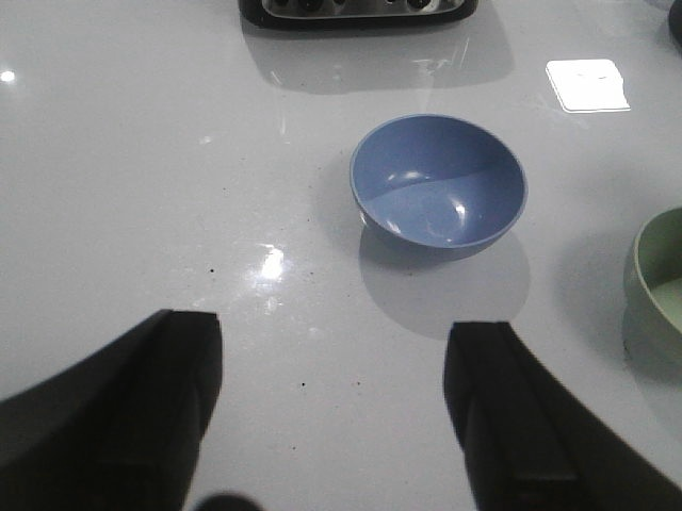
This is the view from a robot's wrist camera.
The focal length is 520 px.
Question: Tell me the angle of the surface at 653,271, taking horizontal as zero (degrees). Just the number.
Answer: 55

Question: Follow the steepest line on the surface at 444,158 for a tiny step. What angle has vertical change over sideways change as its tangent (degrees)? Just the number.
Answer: 58

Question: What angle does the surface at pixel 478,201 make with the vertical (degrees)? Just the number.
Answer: 37

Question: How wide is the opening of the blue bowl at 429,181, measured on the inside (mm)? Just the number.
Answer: 129

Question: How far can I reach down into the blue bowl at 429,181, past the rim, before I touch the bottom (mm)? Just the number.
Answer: 55

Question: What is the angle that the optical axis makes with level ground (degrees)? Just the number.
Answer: 57

